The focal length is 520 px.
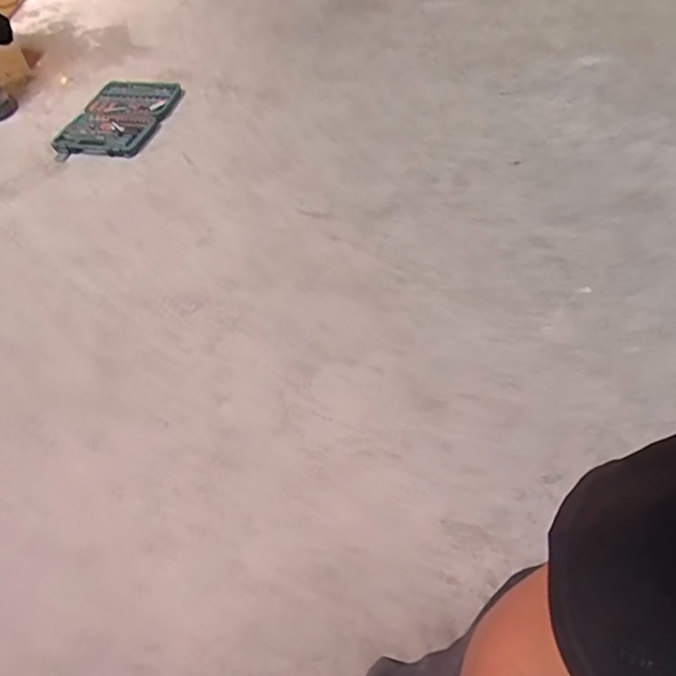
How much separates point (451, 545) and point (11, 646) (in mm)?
658

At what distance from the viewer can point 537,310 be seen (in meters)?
1.06

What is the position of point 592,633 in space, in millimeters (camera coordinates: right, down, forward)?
(112, 131, 230)

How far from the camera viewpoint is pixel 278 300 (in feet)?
3.69

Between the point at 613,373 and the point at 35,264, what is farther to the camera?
the point at 35,264

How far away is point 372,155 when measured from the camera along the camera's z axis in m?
1.40

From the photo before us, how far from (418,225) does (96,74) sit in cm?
130.9

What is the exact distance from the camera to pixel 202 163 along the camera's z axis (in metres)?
1.43

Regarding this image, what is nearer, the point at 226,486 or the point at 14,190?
the point at 226,486

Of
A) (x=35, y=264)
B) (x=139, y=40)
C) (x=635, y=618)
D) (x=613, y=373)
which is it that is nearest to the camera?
(x=635, y=618)

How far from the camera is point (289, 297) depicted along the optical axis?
3.704 ft

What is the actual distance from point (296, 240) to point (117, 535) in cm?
72.0

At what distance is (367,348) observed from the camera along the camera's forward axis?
1.04 metres

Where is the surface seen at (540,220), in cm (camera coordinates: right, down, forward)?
(47.3, -27.6, 122.0)

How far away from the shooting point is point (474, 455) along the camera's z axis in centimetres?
88.6

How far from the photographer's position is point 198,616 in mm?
762

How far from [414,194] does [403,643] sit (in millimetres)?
970

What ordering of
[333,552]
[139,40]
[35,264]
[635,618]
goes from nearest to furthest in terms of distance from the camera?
[635,618] → [333,552] → [35,264] → [139,40]

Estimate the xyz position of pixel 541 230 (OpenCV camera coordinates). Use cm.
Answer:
(47.1, -24.9, 120.8)

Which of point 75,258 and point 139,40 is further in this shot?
point 139,40

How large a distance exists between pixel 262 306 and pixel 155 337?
0.749 feet

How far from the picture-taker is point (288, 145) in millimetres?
1446

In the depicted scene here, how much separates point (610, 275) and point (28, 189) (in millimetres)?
1460
